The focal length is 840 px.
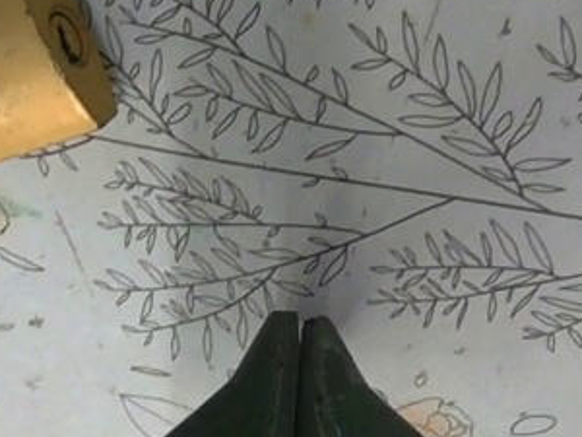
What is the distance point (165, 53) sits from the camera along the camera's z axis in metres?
0.137

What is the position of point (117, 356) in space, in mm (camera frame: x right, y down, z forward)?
(-34, 27, 166)

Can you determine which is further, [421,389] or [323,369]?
[421,389]

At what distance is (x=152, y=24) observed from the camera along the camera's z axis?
0.135 meters

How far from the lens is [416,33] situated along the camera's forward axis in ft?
0.418

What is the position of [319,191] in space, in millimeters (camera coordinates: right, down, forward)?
(5, -5, 142)

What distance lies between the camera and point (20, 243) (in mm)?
158

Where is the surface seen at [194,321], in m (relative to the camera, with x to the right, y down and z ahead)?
(-0.018, 0.019, 0.158)

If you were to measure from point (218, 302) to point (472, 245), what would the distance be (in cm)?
4.8

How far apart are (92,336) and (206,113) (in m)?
0.054

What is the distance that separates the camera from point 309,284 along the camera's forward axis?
150 millimetres

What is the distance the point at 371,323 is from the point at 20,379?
0.246 ft

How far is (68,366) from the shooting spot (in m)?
0.169

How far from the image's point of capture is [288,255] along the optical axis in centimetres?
14.8

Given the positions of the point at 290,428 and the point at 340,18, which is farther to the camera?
the point at 340,18

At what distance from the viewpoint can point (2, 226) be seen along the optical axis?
0.157 metres

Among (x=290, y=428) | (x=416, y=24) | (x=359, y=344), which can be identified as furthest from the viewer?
(x=359, y=344)

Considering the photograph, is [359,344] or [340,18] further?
[359,344]

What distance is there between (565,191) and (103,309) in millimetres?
87

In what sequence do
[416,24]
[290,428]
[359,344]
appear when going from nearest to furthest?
[290,428], [416,24], [359,344]

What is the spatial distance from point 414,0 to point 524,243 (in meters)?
0.044

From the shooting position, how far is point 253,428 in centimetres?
9.2
